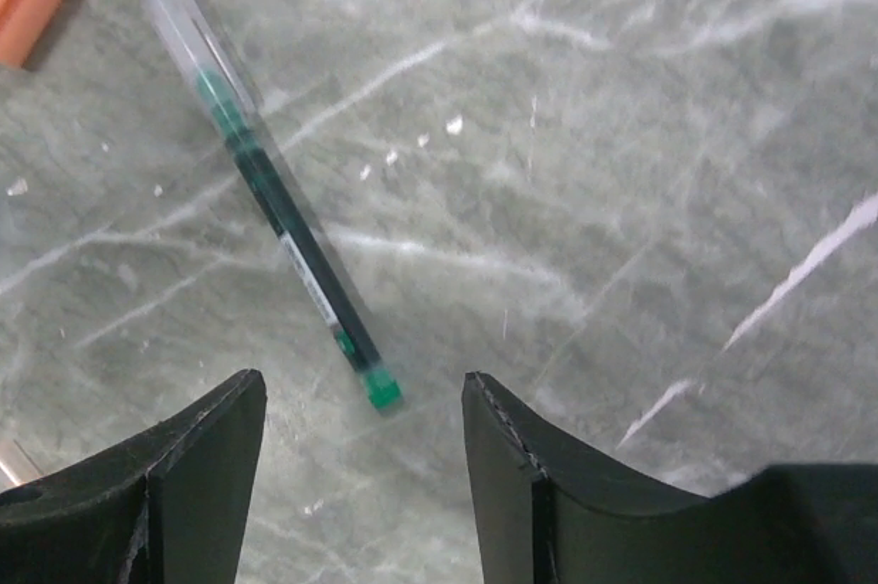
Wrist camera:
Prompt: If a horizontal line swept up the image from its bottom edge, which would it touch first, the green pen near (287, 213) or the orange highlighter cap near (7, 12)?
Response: the green pen

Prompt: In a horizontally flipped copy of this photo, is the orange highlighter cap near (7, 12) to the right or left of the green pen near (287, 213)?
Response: right

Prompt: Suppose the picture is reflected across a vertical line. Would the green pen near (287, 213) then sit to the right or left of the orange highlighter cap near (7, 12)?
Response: left

